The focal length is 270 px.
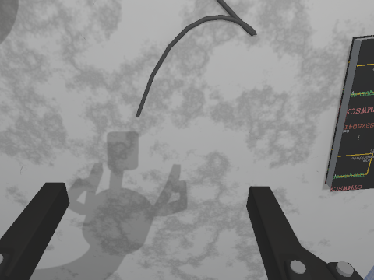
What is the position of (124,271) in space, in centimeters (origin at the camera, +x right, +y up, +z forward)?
(-11.7, -24.5, 50.1)

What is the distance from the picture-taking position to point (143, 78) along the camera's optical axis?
1.069ft

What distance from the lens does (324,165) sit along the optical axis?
0.393 m

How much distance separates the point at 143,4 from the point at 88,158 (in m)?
0.215

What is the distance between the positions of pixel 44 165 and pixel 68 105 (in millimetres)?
106

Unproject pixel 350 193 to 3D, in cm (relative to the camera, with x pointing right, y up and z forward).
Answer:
(24.6, -8.0, 41.9)

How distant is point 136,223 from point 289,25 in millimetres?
356

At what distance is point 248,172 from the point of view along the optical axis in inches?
15.60

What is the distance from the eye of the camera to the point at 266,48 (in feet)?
1.026

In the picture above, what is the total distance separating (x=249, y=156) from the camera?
0.383 meters

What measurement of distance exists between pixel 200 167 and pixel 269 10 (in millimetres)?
214

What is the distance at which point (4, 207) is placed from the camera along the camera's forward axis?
0.421m

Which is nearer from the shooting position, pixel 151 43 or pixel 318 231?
pixel 151 43

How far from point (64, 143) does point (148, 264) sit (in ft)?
0.892

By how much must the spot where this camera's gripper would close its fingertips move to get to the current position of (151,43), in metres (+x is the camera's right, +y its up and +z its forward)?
(-0.026, 0.136, 0.176)

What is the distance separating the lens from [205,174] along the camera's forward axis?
397mm

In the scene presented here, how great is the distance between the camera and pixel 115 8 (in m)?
0.288

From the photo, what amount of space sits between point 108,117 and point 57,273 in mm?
348

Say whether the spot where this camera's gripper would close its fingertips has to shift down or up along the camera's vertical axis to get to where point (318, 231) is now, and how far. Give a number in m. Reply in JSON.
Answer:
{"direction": "down", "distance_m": 0.124}

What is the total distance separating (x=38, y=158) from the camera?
0.377 metres

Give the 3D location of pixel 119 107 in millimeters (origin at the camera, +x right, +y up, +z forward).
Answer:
(-86, 41, 343)
